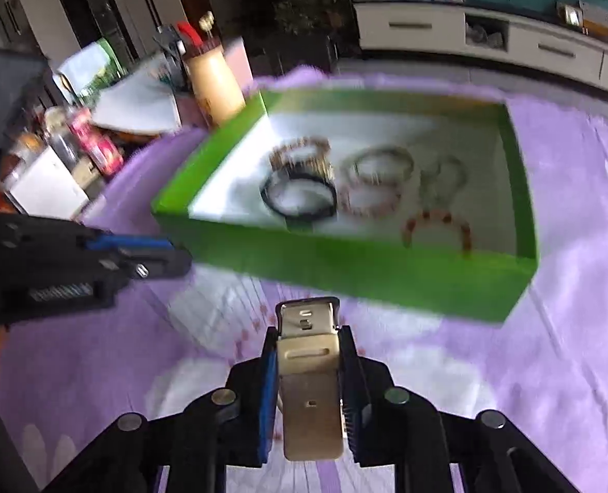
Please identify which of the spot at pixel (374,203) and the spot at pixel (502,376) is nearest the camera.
In this photo, of the spot at pixel (374,203) and the spot at pixel (502,376), the one closer to the camera is the spot at pixel (502,376).

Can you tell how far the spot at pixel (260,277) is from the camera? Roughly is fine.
The depth of the spot at pixel (260,277) is 259 mm.

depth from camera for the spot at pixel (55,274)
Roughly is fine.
The camera is separated from the spot at pixel (55,274) by 88 mm.

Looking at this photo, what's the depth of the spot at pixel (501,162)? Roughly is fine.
The estimated depth of the spot at pixel (501,162) from the camera is 254 mm.

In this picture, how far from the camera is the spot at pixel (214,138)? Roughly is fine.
The spot at pixel (214,138) lies at roughly 294 mm from the camera.

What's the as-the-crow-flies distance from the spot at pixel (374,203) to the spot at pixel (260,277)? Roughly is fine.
Measured in 3D, the distance from the spot at pixel (374,203) to the spot at pixel (260,277) is 122 mm.

